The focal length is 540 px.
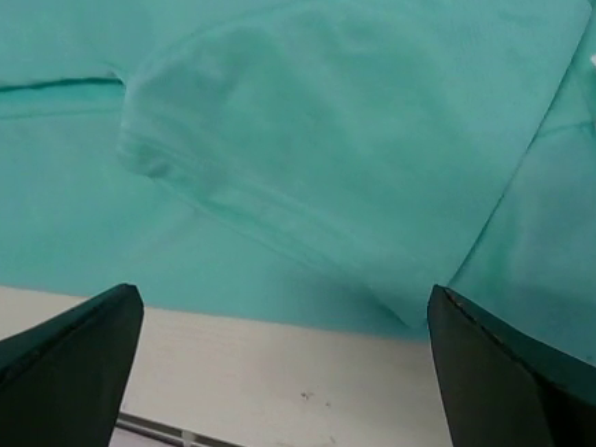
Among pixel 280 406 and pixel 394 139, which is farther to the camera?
pixel 280 406

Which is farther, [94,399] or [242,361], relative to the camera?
[242,361]

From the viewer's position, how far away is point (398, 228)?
0.761ft

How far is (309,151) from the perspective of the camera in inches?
9.44

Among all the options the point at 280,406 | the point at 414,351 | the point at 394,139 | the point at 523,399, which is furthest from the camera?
the point at 280,406

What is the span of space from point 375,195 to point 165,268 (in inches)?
4.90

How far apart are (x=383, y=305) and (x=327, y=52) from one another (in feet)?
0.371

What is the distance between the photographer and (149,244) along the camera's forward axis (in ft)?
0.952

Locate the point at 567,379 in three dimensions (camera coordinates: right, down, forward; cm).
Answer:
(4.2, 2.4, 8.2)

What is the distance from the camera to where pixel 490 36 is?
199 millimetres

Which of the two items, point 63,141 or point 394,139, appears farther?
point 63,141

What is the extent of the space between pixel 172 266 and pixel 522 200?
0.177 meters

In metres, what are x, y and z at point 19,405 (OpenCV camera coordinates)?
(-0.045, 0.030, 0.087)

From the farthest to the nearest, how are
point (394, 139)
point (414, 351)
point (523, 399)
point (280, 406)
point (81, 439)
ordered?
point (280, 406), point (414, 351), point (394, 139), point (81, 439), point (523, 399)

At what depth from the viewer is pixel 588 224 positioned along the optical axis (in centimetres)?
20.1

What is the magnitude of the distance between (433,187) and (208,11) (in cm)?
12.6

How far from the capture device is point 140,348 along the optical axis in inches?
12.33

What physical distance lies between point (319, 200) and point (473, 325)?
138 millimetres

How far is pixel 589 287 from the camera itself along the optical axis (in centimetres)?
20.6

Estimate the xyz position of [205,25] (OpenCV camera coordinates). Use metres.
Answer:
(-0.042, -0.089, 0.244)

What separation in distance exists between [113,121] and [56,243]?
0.089m

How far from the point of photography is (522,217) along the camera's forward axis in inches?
8.30

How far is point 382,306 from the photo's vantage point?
0.244 meters
